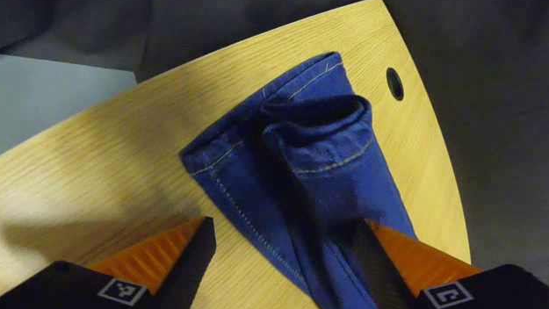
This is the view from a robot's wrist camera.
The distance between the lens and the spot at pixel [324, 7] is 16 inches.
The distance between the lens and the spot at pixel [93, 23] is 16 inches.
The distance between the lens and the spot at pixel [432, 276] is 3 inches.
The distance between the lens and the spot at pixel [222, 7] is 16 inches.
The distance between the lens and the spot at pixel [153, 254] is 4 inches.
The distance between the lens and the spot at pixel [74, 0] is 11 inches.
